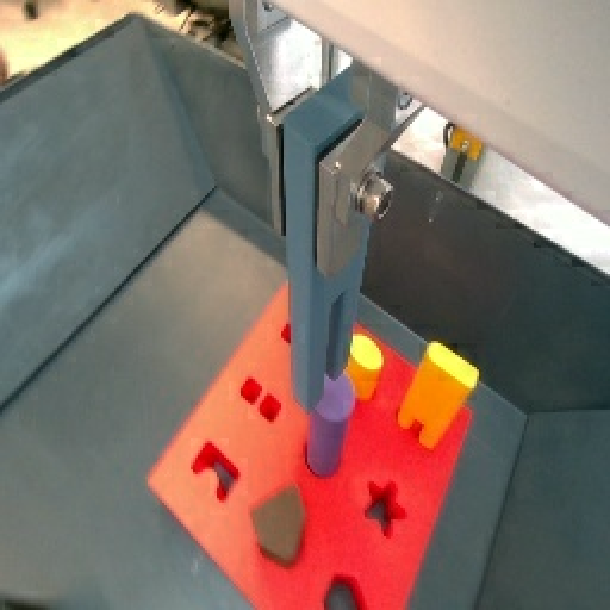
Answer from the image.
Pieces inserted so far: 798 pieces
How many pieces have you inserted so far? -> 798 pieces
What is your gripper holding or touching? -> A purple cylinder
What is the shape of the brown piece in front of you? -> Roughly a pentagon
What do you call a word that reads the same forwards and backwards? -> A palindrome
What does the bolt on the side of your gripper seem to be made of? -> It seems to be made of shiny metal.
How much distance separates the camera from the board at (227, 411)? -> 37.3 cm
